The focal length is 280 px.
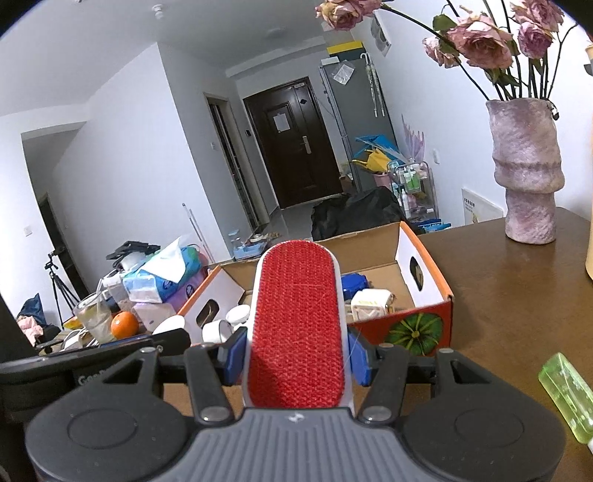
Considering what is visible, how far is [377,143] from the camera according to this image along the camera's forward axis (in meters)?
2.19

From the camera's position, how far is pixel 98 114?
89.21 inches

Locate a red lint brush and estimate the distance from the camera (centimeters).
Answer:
(297, 326), 12.8 centimeters

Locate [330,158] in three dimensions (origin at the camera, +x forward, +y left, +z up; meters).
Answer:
(4.316, -0.550, 1.823)

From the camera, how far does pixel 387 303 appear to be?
29.5 centimetres

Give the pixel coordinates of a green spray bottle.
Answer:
[567,397]

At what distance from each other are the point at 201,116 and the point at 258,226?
1.76 m

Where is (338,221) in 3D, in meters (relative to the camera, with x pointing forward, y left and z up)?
(1.464, -0.222, 0.250)

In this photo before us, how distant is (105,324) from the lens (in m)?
0.49

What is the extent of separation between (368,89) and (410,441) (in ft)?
9.91

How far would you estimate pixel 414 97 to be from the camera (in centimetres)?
144.8

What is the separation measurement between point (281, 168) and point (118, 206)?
2.75 m

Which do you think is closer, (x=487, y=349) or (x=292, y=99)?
(x=487, y=349)

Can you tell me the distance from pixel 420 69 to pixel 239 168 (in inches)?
116.70

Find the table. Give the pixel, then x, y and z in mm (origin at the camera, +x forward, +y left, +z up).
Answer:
[500, 297], at (276, -255, -37)

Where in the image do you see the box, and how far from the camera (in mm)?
[419, 326], 225 mm

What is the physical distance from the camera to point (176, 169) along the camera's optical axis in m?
2.50

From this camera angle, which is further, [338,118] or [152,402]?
[338,118]

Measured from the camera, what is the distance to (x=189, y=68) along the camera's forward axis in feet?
8.25

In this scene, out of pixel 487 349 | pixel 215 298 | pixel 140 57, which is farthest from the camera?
pixel 140 57

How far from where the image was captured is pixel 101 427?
4.1cm
